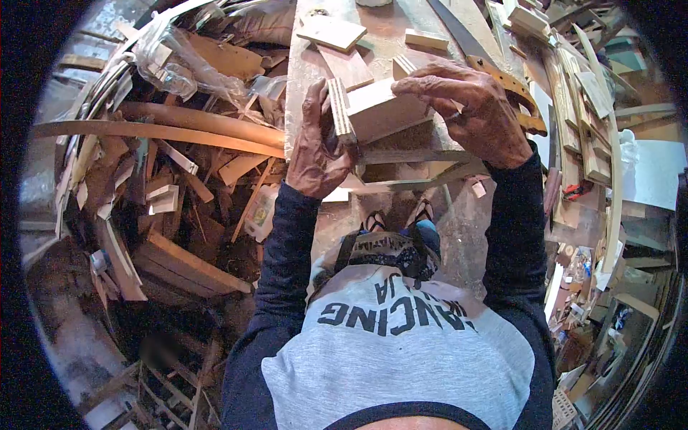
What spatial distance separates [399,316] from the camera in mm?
235

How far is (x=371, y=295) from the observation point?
0.985 ft

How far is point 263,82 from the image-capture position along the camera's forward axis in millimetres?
884

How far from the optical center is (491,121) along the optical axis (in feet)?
0.47

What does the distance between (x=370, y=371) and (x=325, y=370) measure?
39mm

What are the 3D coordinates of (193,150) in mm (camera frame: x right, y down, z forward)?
(-876, -390, 898)

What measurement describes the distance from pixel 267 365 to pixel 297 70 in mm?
420

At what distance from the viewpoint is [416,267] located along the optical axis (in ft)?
1.30

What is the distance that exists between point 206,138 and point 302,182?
41.08 inches

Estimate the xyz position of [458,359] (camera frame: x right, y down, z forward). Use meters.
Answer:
(0.096, 0.129, 0.162)

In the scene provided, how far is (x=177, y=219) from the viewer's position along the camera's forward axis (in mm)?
1171

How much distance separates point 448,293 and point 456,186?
3.347ft

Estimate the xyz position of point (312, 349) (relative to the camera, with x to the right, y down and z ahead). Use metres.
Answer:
(-0.042, 0.123, 0.185)

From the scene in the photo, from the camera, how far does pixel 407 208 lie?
4.077ft

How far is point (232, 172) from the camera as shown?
113.3 cm

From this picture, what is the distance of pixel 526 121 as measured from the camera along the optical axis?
0.24m
